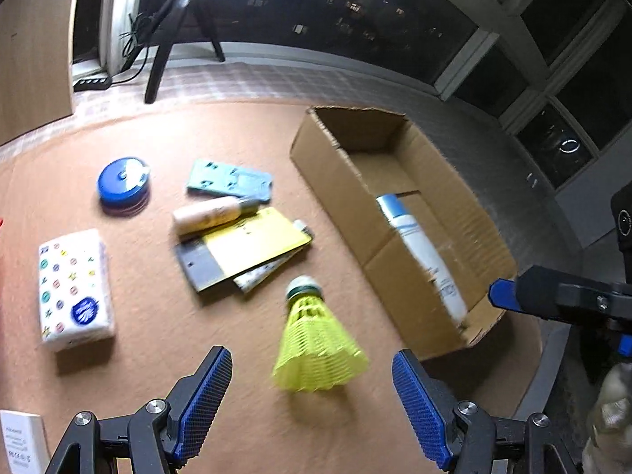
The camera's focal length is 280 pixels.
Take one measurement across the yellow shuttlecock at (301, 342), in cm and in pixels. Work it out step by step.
Physical size ≈ 4.6 cm
Opposite edges: (275, 360), (337, 319)
Size in the image = √((337 − 275)² + (360 − 319)²) = 74 px
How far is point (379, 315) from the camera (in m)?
0.24
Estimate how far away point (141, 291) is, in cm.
17.2
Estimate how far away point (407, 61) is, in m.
0.56
